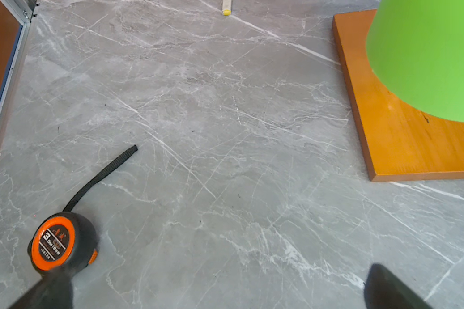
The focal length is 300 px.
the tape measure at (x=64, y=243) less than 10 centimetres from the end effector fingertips nope
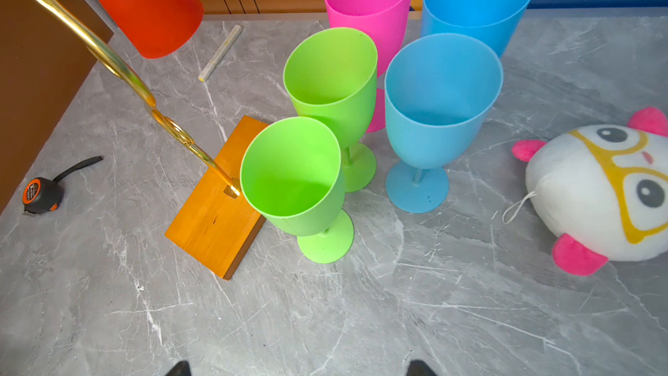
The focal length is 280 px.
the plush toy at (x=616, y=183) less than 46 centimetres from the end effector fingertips yep
